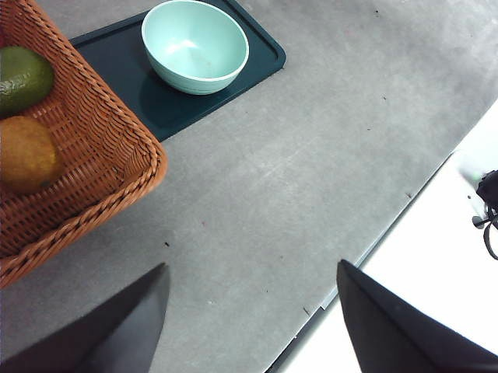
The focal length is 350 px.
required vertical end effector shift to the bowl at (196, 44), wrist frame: 3.3 inches up
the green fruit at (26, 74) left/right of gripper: left
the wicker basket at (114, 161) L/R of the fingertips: left
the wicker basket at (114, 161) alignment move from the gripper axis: 5.6 inches left / 1.2 inches down
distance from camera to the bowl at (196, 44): 18.0 inches
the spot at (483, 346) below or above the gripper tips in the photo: below
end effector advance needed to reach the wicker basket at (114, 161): 9.4 inches
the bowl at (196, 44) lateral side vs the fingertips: left
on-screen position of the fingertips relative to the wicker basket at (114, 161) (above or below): below
